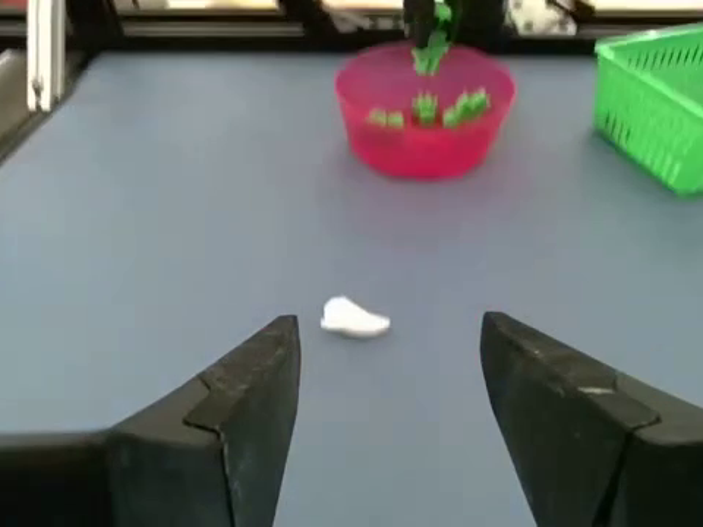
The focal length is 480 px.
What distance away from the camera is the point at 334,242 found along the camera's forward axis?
0.279 m

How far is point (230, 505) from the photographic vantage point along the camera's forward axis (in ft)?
0.204

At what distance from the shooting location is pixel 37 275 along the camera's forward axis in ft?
0.871

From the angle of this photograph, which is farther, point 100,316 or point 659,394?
point 100,316

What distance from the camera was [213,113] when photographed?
1.255ft

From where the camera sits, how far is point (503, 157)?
332mm

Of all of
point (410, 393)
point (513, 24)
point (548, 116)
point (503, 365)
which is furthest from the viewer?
point (513, 24)

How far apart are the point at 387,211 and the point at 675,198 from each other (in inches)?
7.12

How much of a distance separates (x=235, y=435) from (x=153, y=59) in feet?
1.583

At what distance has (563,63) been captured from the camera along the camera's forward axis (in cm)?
42.5

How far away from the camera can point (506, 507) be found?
0.593 feet

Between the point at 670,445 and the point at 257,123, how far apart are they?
0.359m

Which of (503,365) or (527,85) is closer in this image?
(503,365)

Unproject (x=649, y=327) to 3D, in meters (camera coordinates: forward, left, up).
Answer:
(0.234, -0.146, -0.031)

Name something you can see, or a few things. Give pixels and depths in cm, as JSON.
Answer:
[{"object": "pink bowl", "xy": [422, 109], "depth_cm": 34.8}]

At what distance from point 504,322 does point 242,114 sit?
33.3 cm

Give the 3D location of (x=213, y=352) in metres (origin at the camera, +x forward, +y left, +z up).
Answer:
(0.230, 0.067, -0.043)

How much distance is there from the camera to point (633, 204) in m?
0.295
